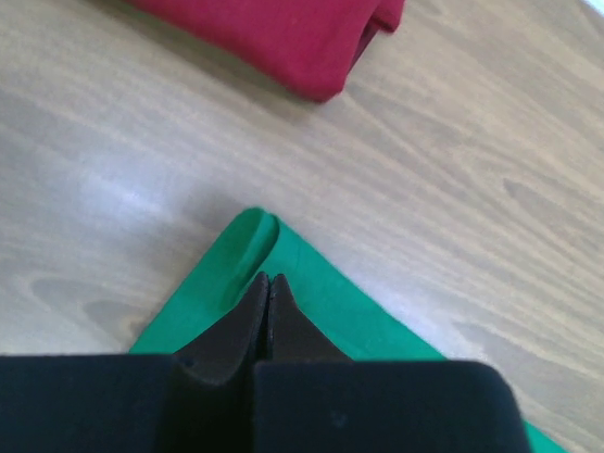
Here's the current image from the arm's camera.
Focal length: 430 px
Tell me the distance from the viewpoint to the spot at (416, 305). Around 253 millimeters.
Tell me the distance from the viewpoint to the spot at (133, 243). Around 210 millimeters.
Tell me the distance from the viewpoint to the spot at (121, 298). Around 208 millimeters.
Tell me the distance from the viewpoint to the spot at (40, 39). Around 200 millimeters.
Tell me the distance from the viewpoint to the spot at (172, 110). Around 216 millimeters.
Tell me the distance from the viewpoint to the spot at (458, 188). Around 261 millimeters.
